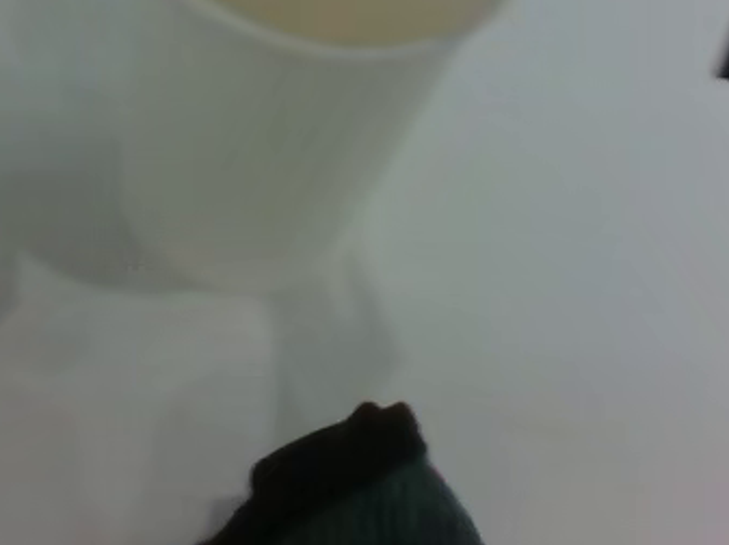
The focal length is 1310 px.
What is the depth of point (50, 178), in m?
0.282
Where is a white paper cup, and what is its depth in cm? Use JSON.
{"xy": [288, 61], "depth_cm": 20.8}
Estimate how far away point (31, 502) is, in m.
0.234
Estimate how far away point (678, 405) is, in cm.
27.2
